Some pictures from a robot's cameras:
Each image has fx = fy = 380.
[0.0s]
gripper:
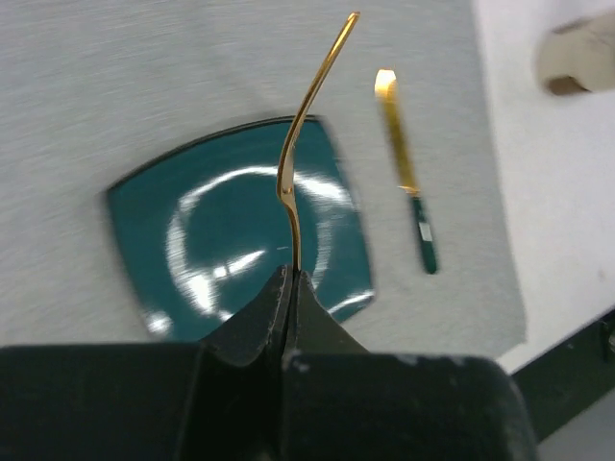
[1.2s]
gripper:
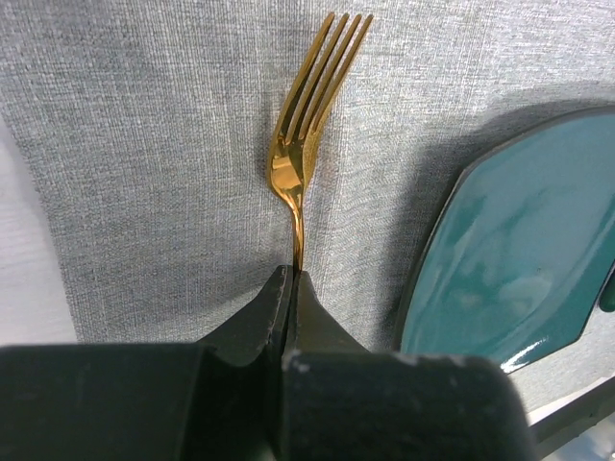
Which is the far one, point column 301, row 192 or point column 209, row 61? point column 301, row 192
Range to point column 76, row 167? 107 millimetres
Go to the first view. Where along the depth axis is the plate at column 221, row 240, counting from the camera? 286 millimetres
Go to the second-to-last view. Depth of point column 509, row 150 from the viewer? 389 millimetres
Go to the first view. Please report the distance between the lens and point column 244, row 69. 282 millimetres
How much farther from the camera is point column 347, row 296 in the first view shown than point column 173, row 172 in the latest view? 206 millimetres
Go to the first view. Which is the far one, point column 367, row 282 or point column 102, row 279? point column 367, row 282
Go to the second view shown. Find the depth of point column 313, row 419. 29 millimetres
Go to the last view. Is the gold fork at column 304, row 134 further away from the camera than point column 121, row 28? yes
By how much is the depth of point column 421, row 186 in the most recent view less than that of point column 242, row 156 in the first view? 106 millimetres
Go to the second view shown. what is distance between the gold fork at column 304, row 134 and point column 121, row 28 58 millimetres
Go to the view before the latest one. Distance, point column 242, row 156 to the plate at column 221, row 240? 65 millimetres
